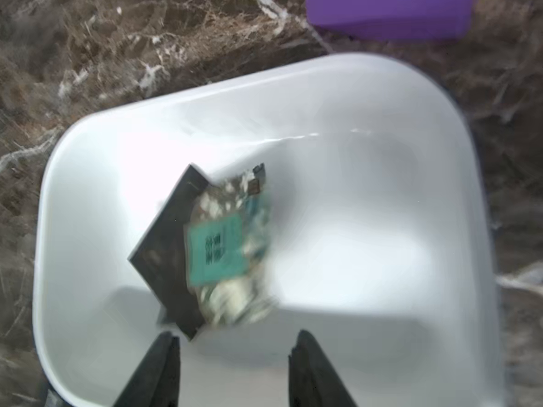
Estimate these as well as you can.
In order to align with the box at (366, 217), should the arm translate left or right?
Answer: The lateral correction needed for the box at (366, 217) is to the right.
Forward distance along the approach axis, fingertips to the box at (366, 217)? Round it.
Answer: Measured along the approach axis, the fingertips are short of the box at (366, 217) by 8 centimetres.
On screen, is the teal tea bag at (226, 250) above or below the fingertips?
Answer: In the image, the teal tea bag at (226, 250) is above the fingertips.
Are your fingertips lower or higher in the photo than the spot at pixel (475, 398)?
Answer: The fingertips are higher in the photo.
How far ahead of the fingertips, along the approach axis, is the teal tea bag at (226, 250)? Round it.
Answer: Along where the gripper points, the separation between its tips and the teal tea bag at (226, 250) is 9 centimetres.
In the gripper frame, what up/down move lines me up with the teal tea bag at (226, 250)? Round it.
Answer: The TCP, moving up or down in the tool frame to center on the teal tea bag at (226, 250), needs to go 4 centimetres down.
